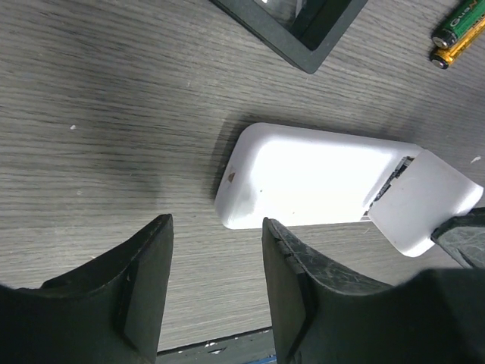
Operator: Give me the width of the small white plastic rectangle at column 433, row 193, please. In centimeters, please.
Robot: 3.4 centimeters
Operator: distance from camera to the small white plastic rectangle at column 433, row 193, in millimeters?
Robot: 170 millimeters
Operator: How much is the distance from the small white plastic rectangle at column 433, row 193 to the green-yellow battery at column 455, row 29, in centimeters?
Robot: 7.9 centimeters
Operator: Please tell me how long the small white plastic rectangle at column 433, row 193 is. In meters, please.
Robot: 0.050 meters
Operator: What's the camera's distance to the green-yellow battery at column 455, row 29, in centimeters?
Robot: 15.1 centimeters
